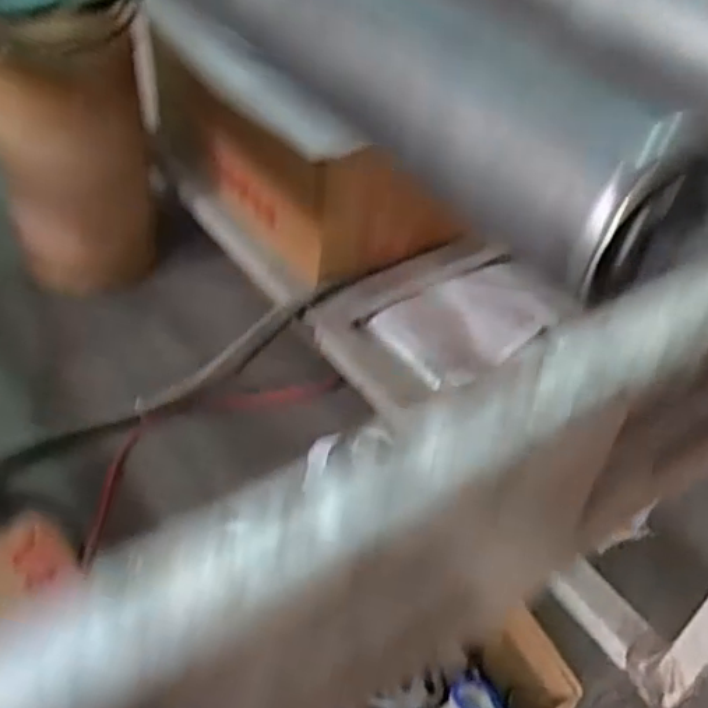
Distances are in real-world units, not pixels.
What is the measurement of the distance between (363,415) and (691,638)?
0.507m

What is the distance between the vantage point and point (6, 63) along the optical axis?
93.9 centimetres

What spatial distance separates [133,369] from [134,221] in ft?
0.665

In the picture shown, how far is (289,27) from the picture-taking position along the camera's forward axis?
29.3 centimetres

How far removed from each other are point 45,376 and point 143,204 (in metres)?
0.259

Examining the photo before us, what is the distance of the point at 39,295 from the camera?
114.1 centimetres

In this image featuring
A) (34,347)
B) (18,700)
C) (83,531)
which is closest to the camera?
(18,700)

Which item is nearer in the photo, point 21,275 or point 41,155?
point 41,155

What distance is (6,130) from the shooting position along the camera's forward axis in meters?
0.987

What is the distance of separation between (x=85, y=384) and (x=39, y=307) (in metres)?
0.162

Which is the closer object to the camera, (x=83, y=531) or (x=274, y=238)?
(x=83, y=531)

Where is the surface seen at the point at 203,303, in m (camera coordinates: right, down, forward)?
(-0.221, -0.073, 1.185)

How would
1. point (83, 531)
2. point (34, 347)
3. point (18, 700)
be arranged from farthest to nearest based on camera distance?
point (34, 347), point (83, 531), point (18, 700)

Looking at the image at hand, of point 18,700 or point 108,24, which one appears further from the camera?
point 108,24

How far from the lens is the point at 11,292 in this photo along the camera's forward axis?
111.7cm

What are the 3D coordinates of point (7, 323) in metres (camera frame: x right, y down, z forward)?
(-0.459, -0.040, 1.071)

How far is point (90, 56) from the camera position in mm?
952

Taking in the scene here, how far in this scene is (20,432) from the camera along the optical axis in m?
0.990

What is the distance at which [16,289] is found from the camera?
3.692 feet

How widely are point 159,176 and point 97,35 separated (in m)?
0.437

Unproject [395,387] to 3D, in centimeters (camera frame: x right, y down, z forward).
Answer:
(5.1, 4.1, 99.1)

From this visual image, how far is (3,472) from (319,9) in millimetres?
808

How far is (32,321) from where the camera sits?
1090mm
